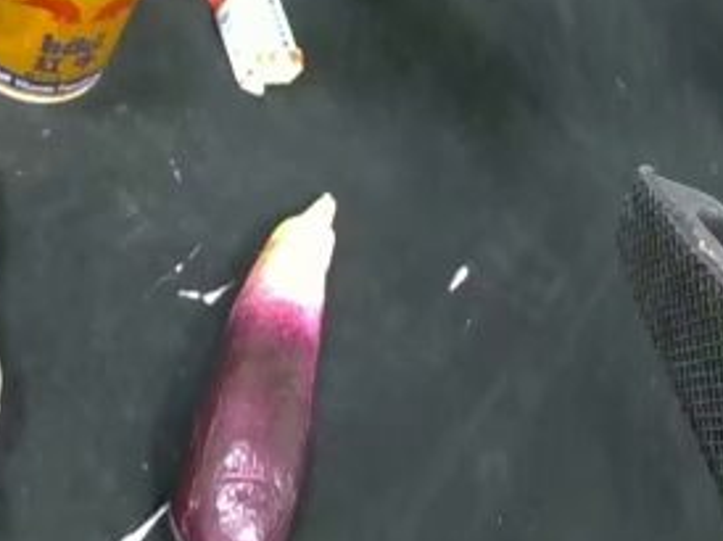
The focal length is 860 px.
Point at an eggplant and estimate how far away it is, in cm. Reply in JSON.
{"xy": [244, 468], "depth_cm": 27.7}
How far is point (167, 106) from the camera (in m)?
0.370
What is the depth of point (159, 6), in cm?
39.1
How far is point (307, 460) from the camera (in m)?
0.327
